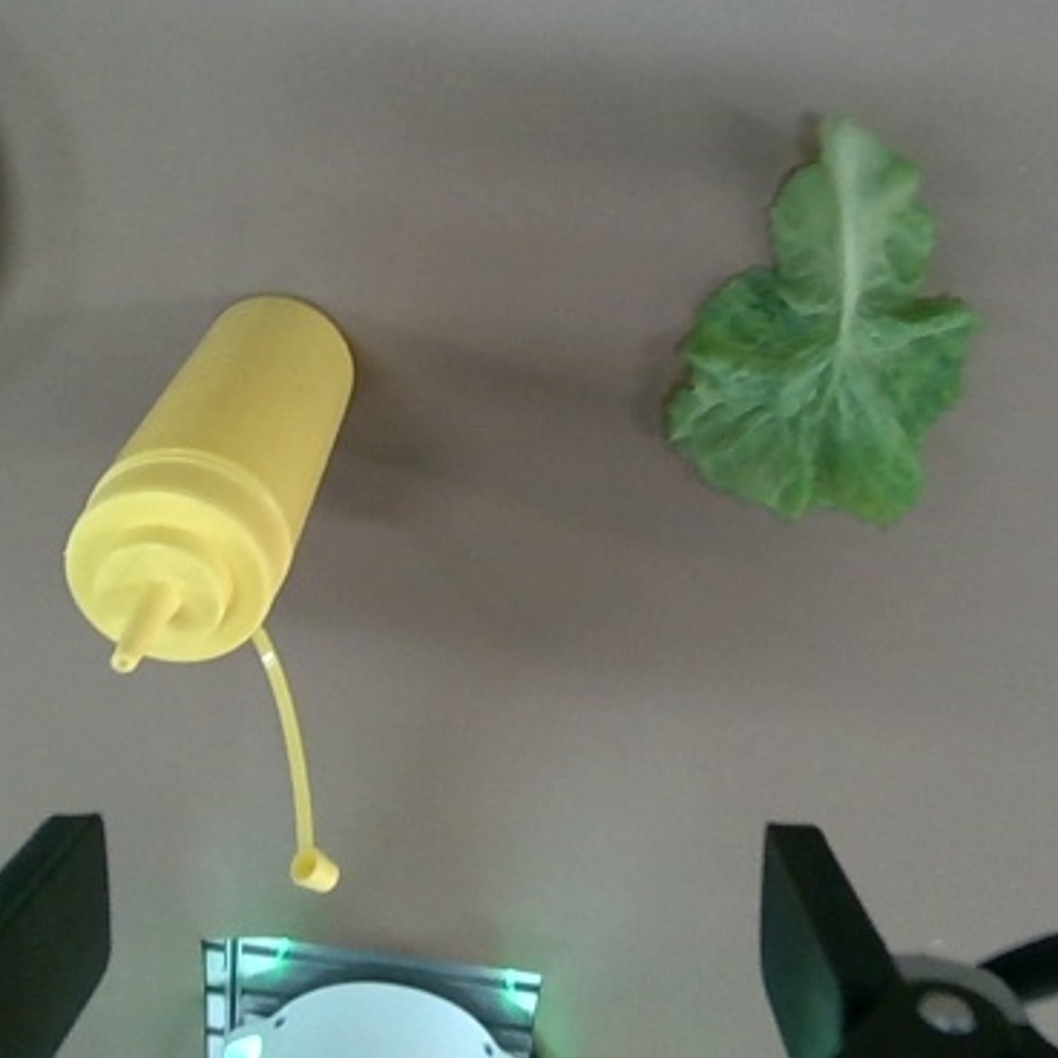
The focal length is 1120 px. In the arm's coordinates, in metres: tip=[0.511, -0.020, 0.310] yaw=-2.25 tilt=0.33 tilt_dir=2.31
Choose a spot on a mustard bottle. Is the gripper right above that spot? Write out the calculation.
Mustard bottle: pixel (211, 481)
Where the gripper would land: (524, 256)
Error right in the picture ≈ -0.086 m
Error up in the picture ≈ -0.026 m
Picture right, in the arm's axes = (cos(yaw), sin(yaw)) = (cos(-2.25), sin(-2.25)) = (-0.628, -0.778)
Picture up, in the arm's axes = (-sin(yaw), cos(yaw)) = (0.778, -0.628)
Move = error right × picture right + error up × picture up = -0.086 × (-0.628, -0.778) + (-0.026) × (0.778, -0.628) = (0.034, 0.083) m
New position = tip + move = (0.511, -0.020) + (0.034, 0.083) = (0.545, 0.063) m
Length of the move = √(0.034² + 0.083²) = 0.090 m
Lined up (within 0.02 m)? 0.090 ≥ 0.02, so no
